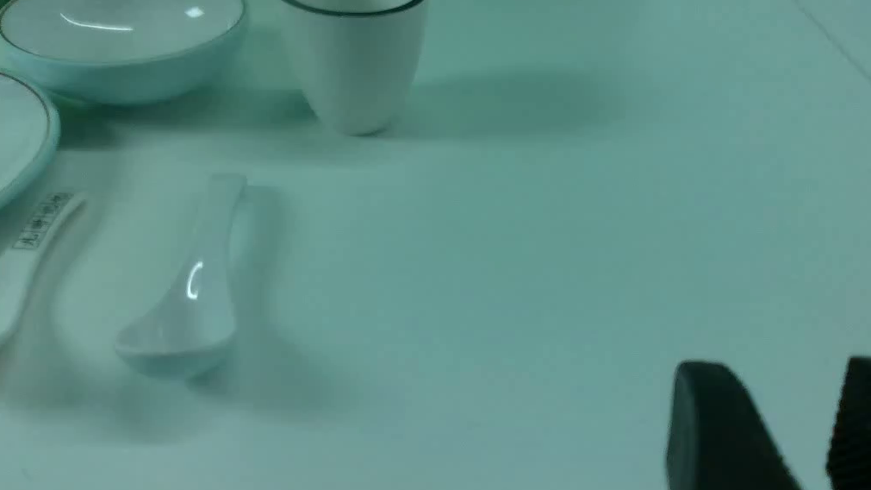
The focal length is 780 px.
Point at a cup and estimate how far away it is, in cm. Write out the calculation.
Location: (363, 77)
Edge pixels: (288, 58), (423, 32)
Span in the image = sqrt((423 - 288)^2 + (58 - 32)^2) = 137 px
Physical span: about 7.0 cm
Distance = focal length * physical span / span in the image = 780 * 7.0 / 137 = 39.9 cm
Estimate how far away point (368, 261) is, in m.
0.349
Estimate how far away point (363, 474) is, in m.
0.262
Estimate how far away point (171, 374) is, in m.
0.288
